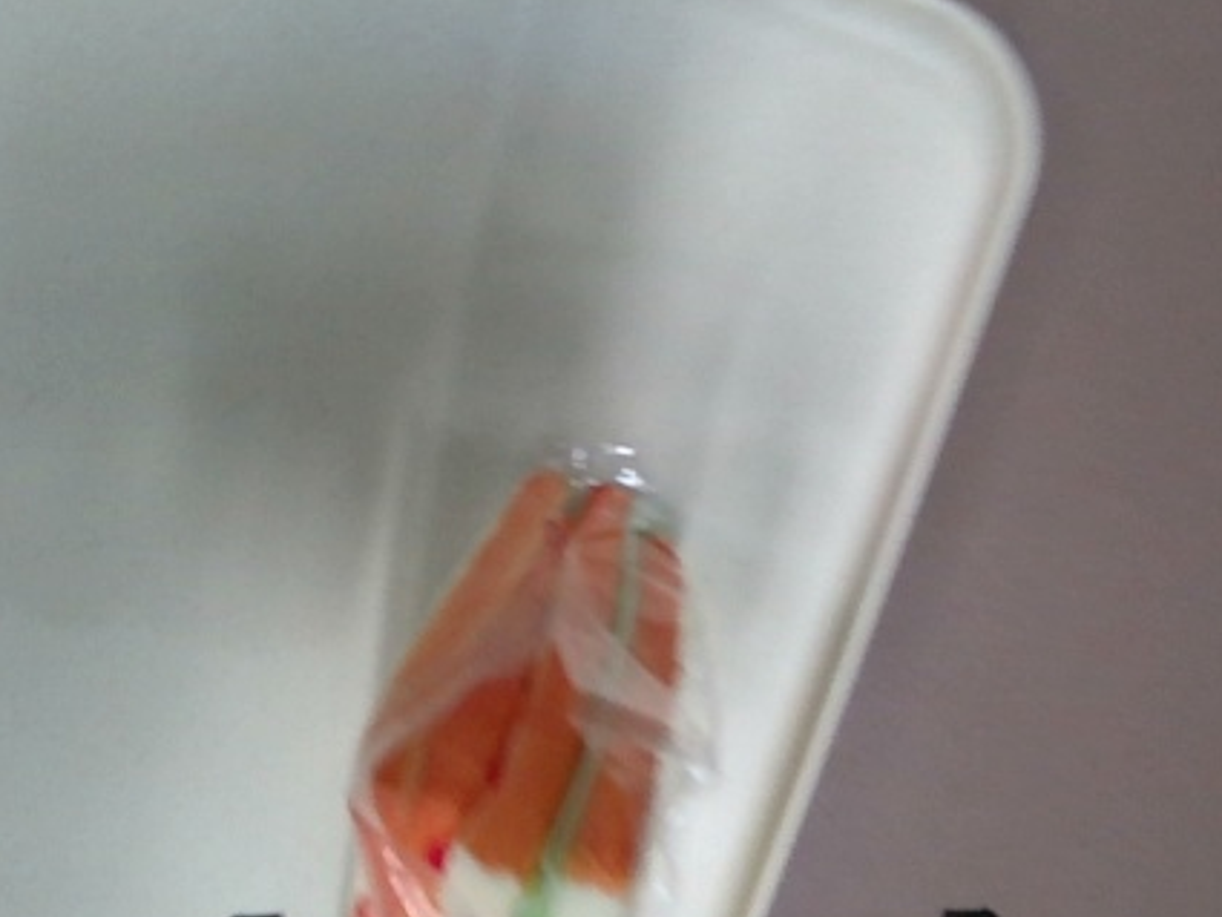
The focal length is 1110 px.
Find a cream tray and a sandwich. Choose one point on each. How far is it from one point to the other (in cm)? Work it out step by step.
Cream tray: at (107, 283), depth ≈ 24.7 cm
Sandwich: at (536, 771), depth ≈ 19.2 cm
Gap in the image plane ≈ 14.3 cm
Depth gap = 24.7 − 19.2 = 5.5 cm
Distance = √(gap in the image plane² + depth gap²) = √(14.3² + 5.5²) = 15.3 cm
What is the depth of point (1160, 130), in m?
0.262
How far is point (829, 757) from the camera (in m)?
0.273
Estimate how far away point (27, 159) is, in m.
0.243
